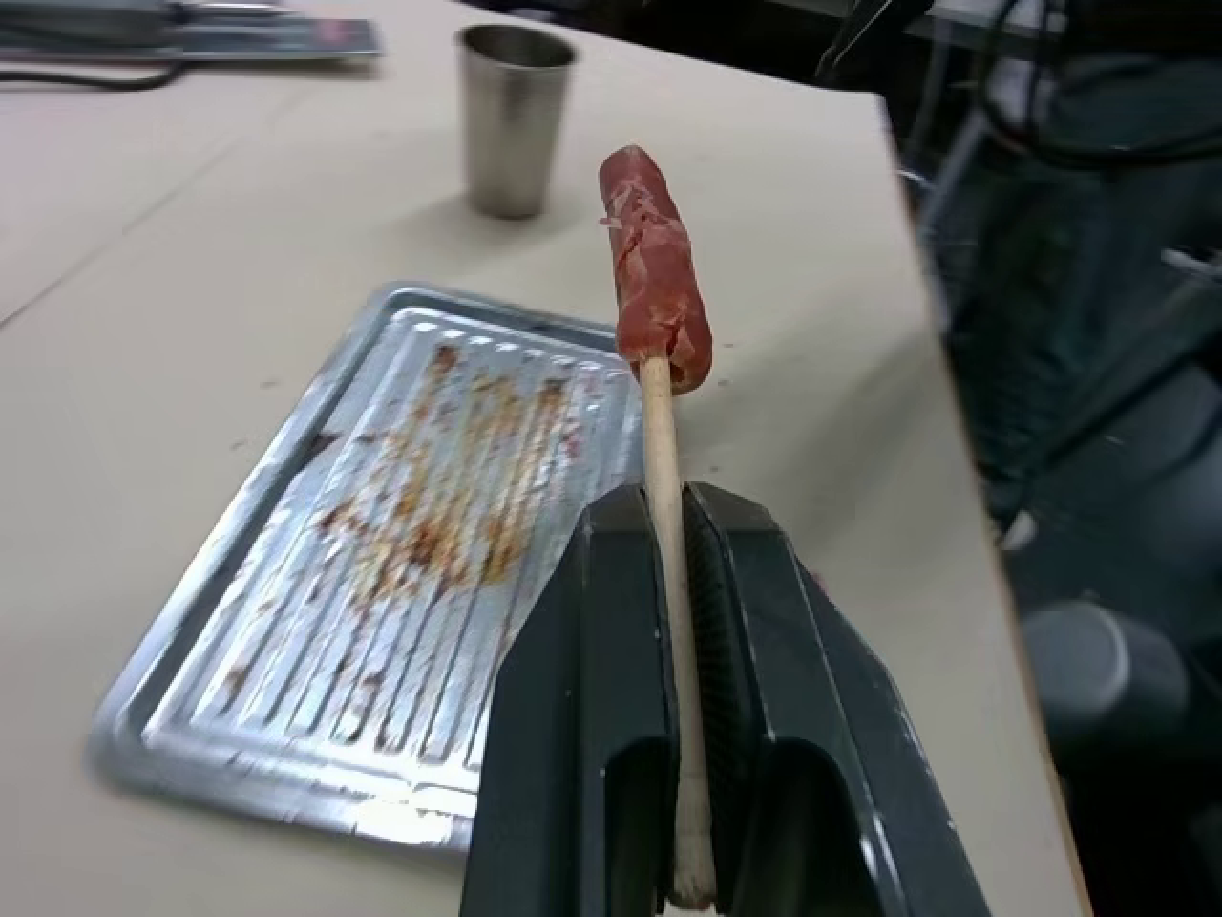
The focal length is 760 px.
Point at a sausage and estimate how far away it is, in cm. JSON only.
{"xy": [663, 323], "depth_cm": 13.1}
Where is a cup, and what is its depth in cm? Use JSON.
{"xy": [527, 119], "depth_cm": 38.8}
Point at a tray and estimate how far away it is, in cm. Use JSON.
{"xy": [308, 682], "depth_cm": 21.1}
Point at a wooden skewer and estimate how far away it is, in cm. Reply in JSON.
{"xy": [663, 486], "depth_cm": 9.6}
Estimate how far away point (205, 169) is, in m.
0.418
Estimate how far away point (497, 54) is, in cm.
40.9
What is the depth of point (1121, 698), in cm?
40.5
